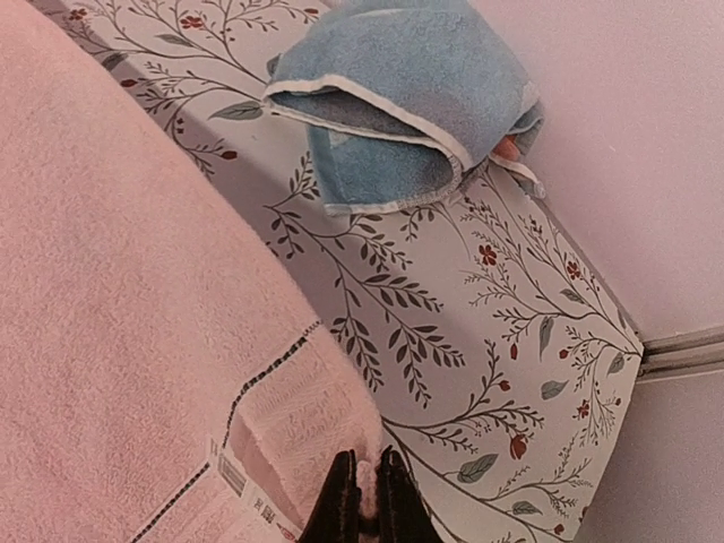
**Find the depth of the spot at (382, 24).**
Around 17.6 cm

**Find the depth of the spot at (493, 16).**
Around 21.9 cm

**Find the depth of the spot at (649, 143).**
Around 20.9 cm

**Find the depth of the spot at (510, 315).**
Around 23.9 cm

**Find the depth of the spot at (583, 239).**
Around 29.4 cm

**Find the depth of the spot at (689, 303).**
Around 26.4 cm

